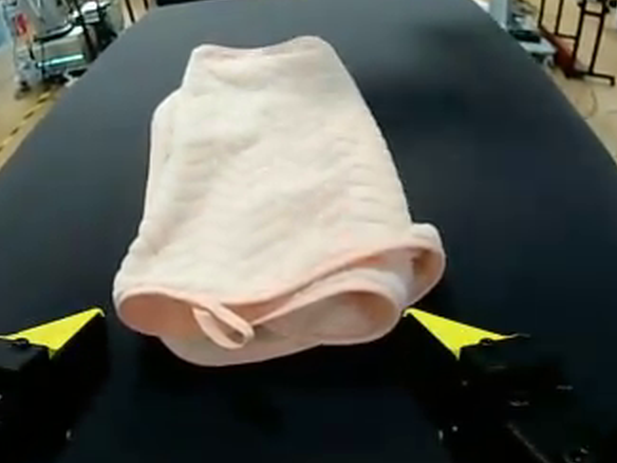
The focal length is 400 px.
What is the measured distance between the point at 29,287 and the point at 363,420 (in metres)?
0.259

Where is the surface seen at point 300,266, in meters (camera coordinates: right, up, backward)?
(-0.004, -0.019, -0.220)

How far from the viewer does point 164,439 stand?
0.196m

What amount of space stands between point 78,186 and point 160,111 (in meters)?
0.109

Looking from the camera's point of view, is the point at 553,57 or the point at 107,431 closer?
the point at 107,431

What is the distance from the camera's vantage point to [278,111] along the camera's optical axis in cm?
34.0

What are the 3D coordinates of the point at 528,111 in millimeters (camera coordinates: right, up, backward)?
(249, 120, -385)

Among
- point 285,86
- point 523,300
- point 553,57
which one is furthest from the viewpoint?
point 553,57

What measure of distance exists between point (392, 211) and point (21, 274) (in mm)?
288

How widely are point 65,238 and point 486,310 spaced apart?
12.82 inches

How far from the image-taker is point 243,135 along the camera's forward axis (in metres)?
0.316

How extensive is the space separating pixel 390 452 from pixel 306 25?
57.1 cm

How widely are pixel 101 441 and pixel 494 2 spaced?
103.24 inches

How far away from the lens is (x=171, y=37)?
0.570m

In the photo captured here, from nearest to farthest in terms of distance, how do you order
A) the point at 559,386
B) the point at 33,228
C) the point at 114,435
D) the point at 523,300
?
the point at 559,386 → the point at 114,435 → the point at 523,300 → the point at 33,228

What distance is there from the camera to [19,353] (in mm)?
66

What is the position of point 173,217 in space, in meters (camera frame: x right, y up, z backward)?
(-0.087, 0.008, -0.253)

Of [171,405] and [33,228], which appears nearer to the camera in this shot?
[171,405]

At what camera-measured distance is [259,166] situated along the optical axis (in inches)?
11.40

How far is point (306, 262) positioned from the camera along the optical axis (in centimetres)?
22.1

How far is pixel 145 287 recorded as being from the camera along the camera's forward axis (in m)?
0.202

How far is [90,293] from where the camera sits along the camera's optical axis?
260 mm

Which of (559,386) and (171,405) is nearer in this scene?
(559,386)
